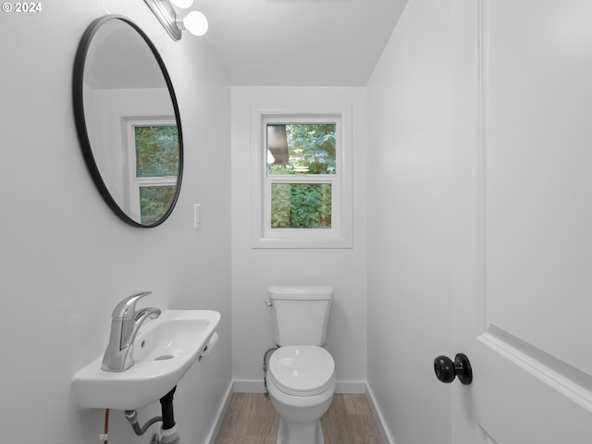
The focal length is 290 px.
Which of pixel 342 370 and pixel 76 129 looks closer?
pixel 76 129

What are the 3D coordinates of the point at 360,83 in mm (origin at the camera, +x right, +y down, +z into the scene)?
(466, -1002, 2082)

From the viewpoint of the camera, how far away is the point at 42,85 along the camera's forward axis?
2.00 ft

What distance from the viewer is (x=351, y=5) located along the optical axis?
132 centimetres

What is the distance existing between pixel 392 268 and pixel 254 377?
1.36 meters

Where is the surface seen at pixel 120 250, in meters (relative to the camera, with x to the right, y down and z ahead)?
(-0.53, 0.09, 0.87)

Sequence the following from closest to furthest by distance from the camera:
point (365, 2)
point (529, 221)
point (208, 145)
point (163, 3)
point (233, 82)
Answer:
point (529, 221) < point (163, 3) < point (365, 2) < point (208, 145) < point (233, 82)

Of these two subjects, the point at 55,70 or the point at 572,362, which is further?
the point at 55,70

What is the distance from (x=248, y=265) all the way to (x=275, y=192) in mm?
596

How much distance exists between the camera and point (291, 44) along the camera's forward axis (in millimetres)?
1639

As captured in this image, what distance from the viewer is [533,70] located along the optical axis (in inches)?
18.0

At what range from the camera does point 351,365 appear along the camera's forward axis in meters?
2.15

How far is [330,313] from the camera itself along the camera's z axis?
2.12m

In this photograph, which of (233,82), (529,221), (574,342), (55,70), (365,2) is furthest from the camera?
(233,82)

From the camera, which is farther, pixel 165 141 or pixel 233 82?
pixel 233 82

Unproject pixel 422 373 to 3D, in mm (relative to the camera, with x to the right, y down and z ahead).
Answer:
(518, 621, 1180)

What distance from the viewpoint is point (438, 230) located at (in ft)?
3.40

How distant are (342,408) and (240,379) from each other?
2.48 feet

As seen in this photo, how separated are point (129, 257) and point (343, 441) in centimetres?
159

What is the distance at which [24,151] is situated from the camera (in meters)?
0.57

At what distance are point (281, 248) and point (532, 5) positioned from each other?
181 cm

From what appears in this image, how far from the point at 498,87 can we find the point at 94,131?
0.92 m

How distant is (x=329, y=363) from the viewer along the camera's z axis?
1603 mm
